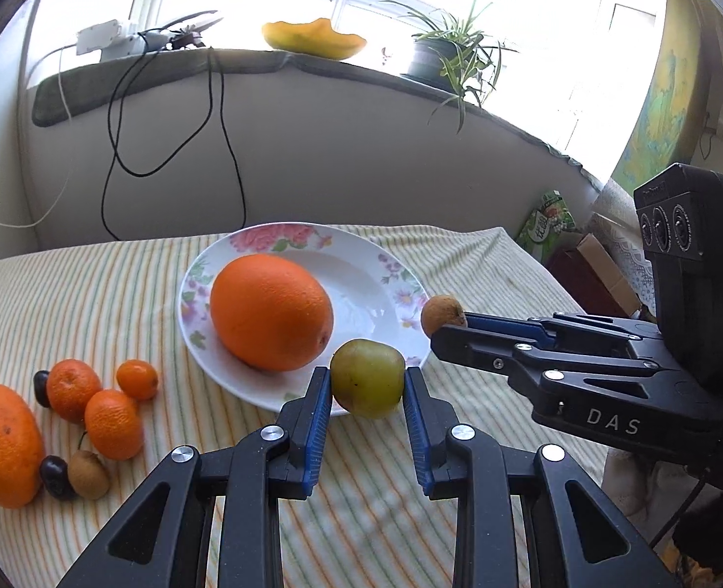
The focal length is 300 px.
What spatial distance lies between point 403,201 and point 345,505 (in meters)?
0.555

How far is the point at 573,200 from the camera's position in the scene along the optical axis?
807mm

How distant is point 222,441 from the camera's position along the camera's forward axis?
141 mm

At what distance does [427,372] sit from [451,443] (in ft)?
0.475

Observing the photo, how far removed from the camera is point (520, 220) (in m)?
0.777

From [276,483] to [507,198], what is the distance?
0.804 meters

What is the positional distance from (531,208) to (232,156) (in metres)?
0.780

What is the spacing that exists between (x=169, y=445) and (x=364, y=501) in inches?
4.41

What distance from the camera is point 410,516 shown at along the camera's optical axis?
0.129 metres

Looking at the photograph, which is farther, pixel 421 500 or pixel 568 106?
pixel 568 106

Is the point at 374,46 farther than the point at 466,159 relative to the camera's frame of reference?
Yes

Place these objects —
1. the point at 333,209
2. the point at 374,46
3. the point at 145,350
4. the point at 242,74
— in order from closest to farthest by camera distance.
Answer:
1. the point at 145,350
2. the point at 242,74
3. the point at 333,209
4. the point at 374,46

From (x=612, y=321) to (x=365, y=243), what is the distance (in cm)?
20.6

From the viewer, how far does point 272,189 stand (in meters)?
0.469

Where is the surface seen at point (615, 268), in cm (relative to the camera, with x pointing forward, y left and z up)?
(58.0, -66.1, 6.8)

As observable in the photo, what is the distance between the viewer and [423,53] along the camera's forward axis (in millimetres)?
437

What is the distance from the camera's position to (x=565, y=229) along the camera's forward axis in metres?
0.682

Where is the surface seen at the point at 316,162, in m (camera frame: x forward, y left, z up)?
(0.465, 0.075, 0.218)

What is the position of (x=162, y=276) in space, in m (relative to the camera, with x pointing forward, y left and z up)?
(0.217, 0.169, 0.016)

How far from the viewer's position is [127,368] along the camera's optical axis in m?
0.133

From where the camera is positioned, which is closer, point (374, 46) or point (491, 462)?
point (491, 462)

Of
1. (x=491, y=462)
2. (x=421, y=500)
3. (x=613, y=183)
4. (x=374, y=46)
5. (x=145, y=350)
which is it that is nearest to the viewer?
(x=491, y=462)

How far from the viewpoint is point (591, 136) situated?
137.5cm
